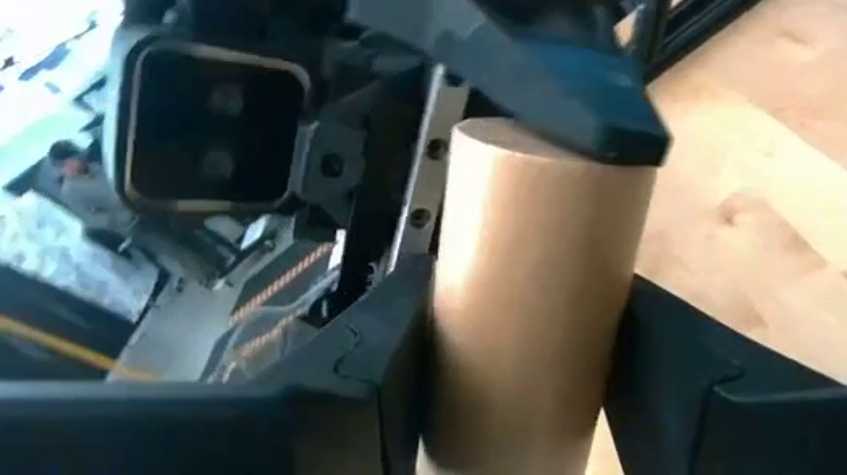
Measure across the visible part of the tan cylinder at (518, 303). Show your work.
Actual size ≈ 2.9 cm
Edge pixels: (433, 293), (619, 315)
Size in the image = √((619 - 433)² + (315 - 293)²) = 187 px
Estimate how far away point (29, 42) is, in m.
4.29
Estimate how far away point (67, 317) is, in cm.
494.4
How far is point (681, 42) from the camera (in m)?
0.52
